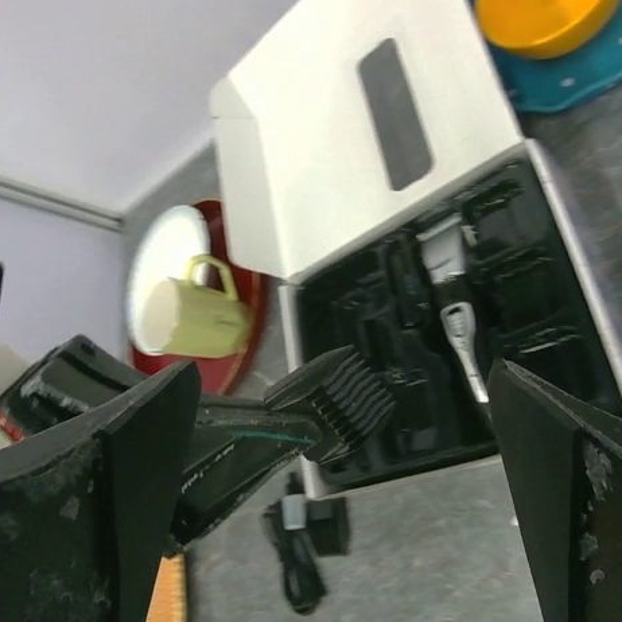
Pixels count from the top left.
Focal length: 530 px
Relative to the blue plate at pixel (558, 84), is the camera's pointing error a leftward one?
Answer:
yes
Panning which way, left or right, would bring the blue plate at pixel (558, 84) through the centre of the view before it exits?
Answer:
right
